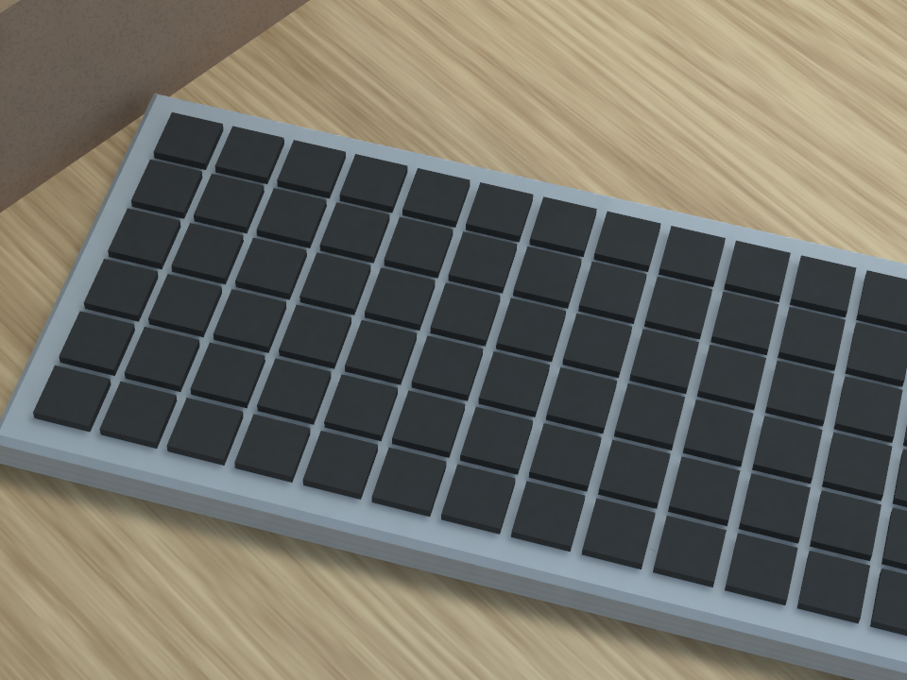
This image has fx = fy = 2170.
How far away does pixel (266, 229) sit from the point where this was shot? (in centimetres) Roughly is fine. Leave out the unit.
=> 62
between the keyboard located at (489, 384) and pixel (378, 7) which is further from camera
=> pixel (378, 7)
Depth check: which is nearer the camera, pixel (664, 69) or pixel (767, 600)?
=> pixel (767, 600)
Looking at this photo, what's the depth of pixel (494, 556)? (in centimetres) Roughly is fine. Leave out the unit.
=> 56
Compute the depth of pixel (77, 35) in camera coordinates. (in centimetres) Roughly is fine. Leave out the unit.
=> 62
How far off is the keyboard located at (489, 384) from pixel (378, 7)? (in centimetres) Roughly is fine. Leave out the unit.
=> 16
Estimate how far from the lens pixel (850, 100) is. (in centimetres) Roughly is fine. Leave out the unit.
=> 68
